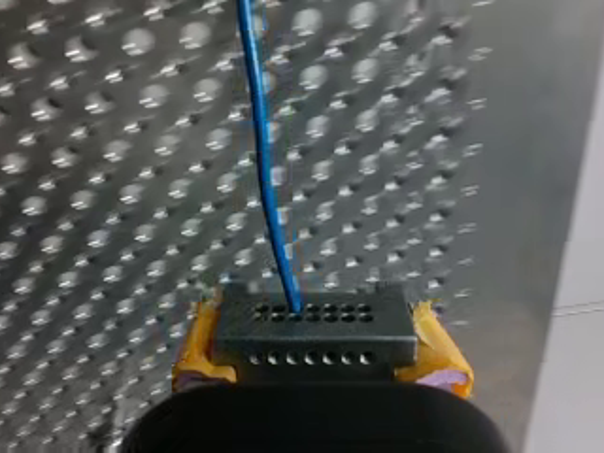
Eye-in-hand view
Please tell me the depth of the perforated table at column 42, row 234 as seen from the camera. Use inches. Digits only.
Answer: 9.6
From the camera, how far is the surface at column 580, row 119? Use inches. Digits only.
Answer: 9.2
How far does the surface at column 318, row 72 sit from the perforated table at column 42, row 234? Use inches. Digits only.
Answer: 5.3
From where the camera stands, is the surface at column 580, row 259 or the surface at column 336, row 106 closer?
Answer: surface at column 336, row 106
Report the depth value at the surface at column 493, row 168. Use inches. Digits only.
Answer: 9.6
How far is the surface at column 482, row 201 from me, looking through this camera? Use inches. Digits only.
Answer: 10.0
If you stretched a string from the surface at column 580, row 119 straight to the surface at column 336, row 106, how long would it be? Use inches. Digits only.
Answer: 4.0
